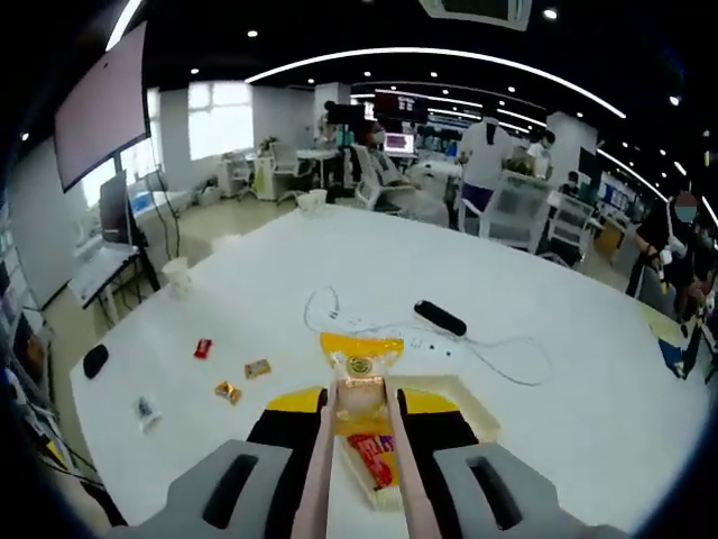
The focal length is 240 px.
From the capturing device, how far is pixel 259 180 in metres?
3.490

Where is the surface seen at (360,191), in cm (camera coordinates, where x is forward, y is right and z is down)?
(210.0, -1.5, -79.7)

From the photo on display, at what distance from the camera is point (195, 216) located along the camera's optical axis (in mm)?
3268

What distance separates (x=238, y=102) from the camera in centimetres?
361.6

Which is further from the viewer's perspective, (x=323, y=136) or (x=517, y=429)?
(x=323, y=136)

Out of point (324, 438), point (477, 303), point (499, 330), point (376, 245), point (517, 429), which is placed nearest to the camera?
point (324, 438)

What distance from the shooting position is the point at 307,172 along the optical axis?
334.8 centimetres

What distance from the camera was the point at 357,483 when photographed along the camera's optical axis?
213 mm

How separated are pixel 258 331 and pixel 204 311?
16.2 centimetres

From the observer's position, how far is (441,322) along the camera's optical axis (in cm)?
44.3

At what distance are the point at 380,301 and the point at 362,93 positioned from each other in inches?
272.01

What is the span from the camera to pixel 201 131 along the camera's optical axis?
10.679 ft

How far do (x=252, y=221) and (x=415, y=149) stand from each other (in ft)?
7.481

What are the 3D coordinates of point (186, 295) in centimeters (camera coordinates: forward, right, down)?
(48.6, -44.6, 4.6)

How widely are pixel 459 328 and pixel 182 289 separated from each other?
2.098 feet

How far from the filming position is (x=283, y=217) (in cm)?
91.3

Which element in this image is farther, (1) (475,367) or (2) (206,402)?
(1) (475,367)

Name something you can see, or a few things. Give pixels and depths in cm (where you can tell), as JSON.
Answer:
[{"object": "yellow wrapped food packet", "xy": [359, 362], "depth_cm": 13.3}, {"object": "white cable", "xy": [337, 314]}, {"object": "flat packet", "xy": [146, 411]}, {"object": "paper cup", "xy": [176, 273], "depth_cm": 44.3}, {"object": "black remote", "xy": [439, 318], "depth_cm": 45.2}, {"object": "shallow cream container", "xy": [478, 413], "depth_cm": 27.3}]
